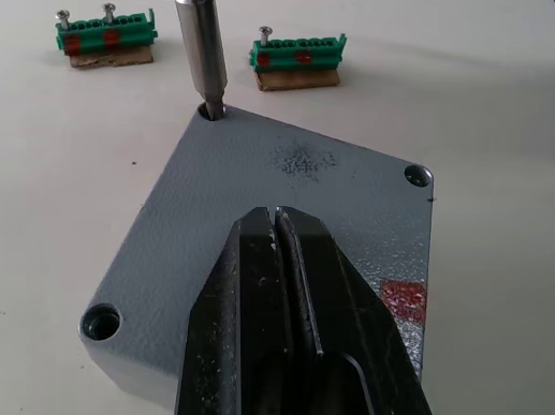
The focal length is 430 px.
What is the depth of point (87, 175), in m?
0.18
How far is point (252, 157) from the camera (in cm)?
12.0
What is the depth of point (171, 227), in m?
0.10
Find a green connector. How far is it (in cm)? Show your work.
Position in the image: (316, 53)
Endpoints: (249, 58), (342, 51)
Span in pixels = √((342 − 249)² + (58 − 51)²) = 93 px
Physical span ≈ 4.8 cm
Distance from the camera = focal length × physical span / span in pixels = 430 × 4.8 / 93 = 22.2 cm
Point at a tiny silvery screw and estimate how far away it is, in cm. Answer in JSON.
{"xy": [266, 31], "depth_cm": 20.4}
